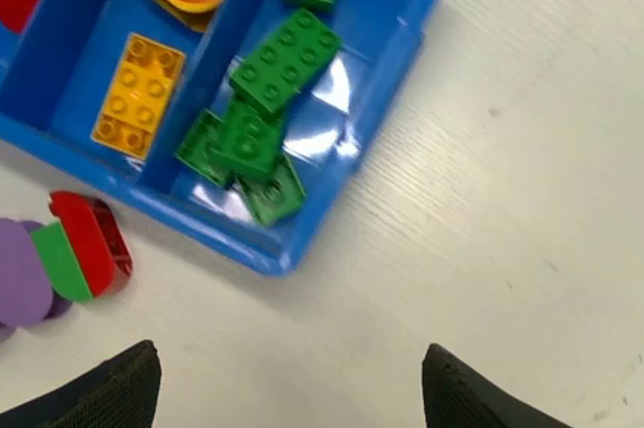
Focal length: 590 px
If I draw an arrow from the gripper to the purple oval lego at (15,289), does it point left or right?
Left
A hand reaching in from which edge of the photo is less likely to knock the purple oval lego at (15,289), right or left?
Right
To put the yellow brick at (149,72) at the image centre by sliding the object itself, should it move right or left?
Right
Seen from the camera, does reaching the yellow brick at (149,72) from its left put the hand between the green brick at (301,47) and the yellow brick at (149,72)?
No
